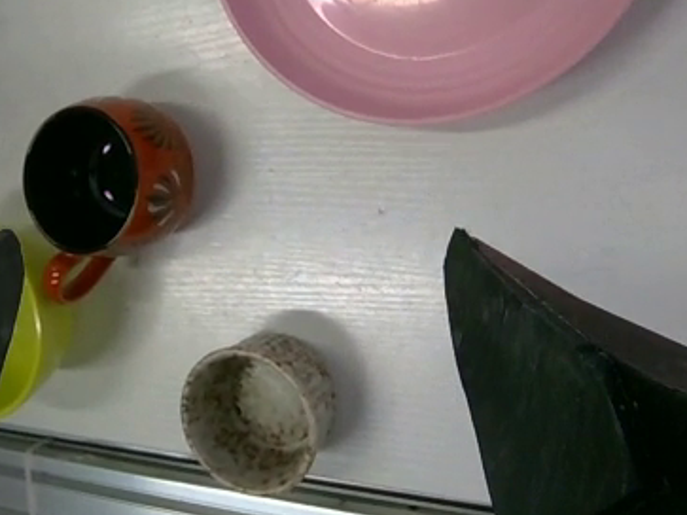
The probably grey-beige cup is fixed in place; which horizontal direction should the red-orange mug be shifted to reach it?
right

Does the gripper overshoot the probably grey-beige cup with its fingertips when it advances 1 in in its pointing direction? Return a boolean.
false

